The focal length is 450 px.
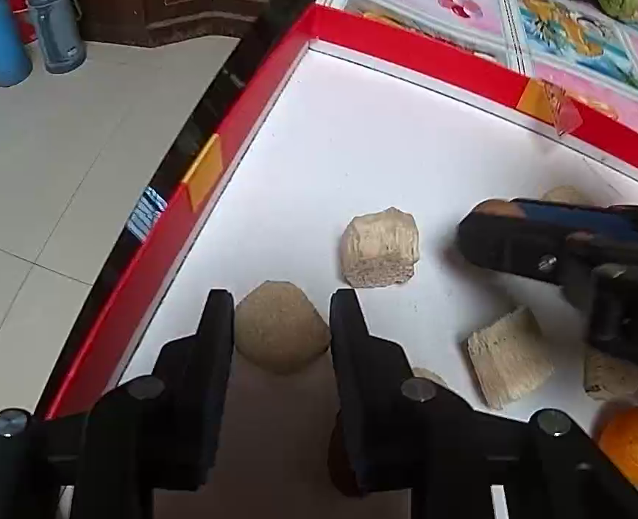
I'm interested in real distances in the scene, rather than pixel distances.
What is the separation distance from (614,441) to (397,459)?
11.2 cm

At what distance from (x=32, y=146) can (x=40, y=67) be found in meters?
0.41

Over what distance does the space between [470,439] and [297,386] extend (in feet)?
0.26

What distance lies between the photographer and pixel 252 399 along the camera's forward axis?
0.14 m

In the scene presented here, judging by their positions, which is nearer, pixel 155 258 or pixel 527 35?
pixel 155 258

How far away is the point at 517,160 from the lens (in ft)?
0.70

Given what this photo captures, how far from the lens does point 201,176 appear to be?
150 millimetres

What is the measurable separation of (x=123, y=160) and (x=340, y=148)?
43.00 inches

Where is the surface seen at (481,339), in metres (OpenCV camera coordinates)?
(0.053, 0.027, 0.139)

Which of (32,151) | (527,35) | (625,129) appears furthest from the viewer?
(32,151)

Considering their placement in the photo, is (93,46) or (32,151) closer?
(32,151)

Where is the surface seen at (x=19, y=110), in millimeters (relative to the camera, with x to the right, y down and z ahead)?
(-961, -452, 1165)

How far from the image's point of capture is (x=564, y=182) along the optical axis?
0.21 m

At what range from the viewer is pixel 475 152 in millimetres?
210

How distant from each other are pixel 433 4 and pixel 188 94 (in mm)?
1126

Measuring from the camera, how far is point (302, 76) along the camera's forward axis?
8.48 inches

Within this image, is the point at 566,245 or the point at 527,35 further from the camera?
the point at 527,35

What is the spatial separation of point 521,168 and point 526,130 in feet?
0.11

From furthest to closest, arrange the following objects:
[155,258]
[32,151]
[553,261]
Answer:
[32,151], [155,258], [553,261]

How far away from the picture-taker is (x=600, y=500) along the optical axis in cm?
5.6

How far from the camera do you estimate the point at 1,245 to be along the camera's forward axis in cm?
94.4

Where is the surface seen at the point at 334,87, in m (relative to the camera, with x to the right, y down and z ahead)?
(0.009, -0.086, 0.216)

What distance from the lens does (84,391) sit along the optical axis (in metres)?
0.11
